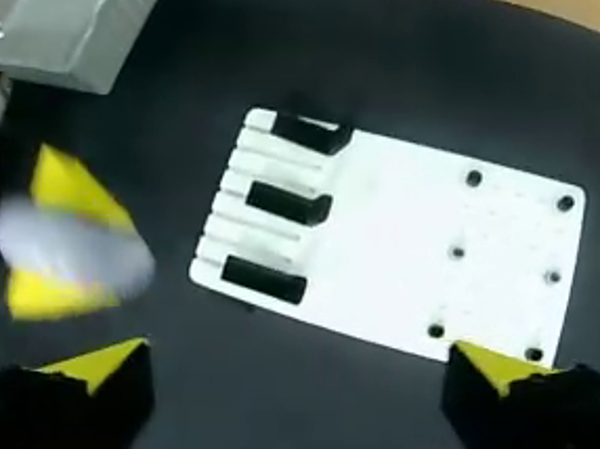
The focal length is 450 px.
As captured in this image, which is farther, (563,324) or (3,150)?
(563,324)

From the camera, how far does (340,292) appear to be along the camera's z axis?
13.13 inches

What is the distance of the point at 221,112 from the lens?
395 mm

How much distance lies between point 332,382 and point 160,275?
0.170m

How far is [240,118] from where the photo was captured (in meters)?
0.389

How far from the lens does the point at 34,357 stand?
0.377m

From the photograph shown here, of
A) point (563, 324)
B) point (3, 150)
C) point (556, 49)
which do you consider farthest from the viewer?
point (556, 49)

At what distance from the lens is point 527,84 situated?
34.4 cm

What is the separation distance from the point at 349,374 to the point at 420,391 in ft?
0.184

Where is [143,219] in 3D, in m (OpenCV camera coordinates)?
(-0.141, -0.003, 0.386)

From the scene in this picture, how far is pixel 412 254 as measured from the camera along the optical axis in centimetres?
32.9

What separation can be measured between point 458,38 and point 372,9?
89mm

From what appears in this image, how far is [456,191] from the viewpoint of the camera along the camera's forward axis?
333 mm

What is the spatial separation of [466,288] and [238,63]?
288mm

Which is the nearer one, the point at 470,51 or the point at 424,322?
the point at 424,322

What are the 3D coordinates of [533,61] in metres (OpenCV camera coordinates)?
(0.215, -0.147, 0.348)

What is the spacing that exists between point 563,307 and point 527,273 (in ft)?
0.135

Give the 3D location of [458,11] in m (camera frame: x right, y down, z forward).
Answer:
(0.152, -0.204, 0.374)

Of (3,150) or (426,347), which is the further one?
(426,347)

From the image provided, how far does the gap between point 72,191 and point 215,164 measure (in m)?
0.238

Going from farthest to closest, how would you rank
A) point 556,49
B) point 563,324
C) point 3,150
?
point 556,49, point 563,324, point 3,150

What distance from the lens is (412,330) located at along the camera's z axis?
1.043 ft

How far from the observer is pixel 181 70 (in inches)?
16.35
